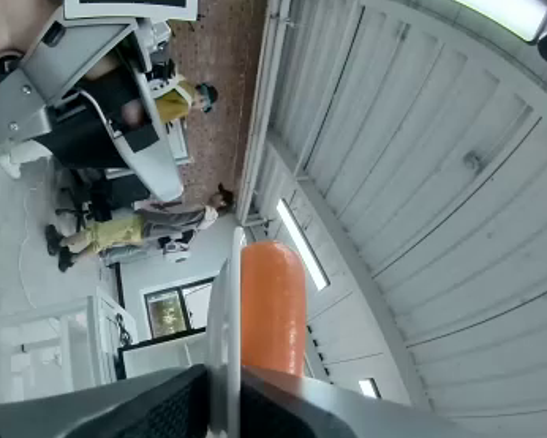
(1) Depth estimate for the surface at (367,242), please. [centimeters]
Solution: 236.2 centimeters
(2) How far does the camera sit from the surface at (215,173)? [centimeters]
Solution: 377.2 centimeters
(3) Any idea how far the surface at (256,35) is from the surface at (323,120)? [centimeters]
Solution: 123.7 centimeters
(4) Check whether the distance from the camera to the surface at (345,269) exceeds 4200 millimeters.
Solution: No
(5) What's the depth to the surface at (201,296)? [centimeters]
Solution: 414.9 centimeters
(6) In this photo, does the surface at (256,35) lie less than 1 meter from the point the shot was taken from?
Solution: No
